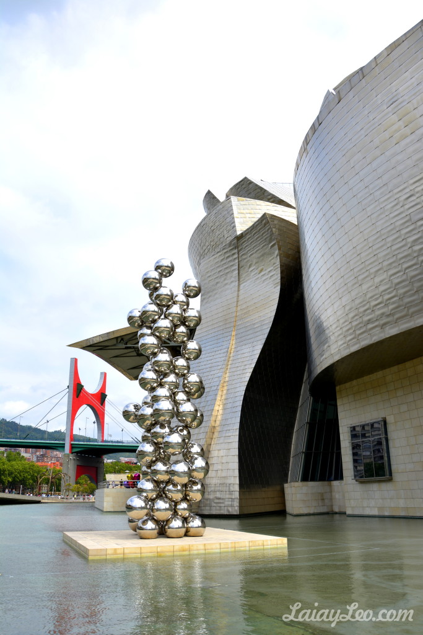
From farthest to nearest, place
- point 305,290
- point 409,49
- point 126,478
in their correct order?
point 126,478 > point 305,290 > point 409,49

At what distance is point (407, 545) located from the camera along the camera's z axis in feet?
27.5

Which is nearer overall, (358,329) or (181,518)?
(181,518)

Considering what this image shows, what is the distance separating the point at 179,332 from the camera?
36.4 feet

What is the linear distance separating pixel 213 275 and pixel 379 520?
13.5m

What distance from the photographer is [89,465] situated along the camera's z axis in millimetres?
66688

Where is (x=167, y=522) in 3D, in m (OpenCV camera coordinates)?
(-0.79, 3.70, 9.30)

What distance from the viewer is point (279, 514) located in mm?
20297

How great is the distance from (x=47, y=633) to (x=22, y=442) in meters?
60.3

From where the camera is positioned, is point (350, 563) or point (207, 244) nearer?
point (350, 563)

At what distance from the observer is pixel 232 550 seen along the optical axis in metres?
8.12

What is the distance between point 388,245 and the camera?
14.3 meters

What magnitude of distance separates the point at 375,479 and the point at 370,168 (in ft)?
32.5

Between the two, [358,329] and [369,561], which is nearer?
[369,561]

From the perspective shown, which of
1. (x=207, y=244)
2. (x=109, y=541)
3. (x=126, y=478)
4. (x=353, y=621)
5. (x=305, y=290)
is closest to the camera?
(x=353, y=621)

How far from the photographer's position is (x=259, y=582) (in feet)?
16.8

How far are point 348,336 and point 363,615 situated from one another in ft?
41.4

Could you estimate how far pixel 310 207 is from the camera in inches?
728

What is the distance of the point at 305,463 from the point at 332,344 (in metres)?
7.09

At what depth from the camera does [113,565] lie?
667 centimetres

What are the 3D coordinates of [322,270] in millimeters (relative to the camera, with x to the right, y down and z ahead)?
(3779, -1606, 17438)

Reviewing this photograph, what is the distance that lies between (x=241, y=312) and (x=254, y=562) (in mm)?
16170

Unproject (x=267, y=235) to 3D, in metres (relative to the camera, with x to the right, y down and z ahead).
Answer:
(2.36, -3.48, 21.81)
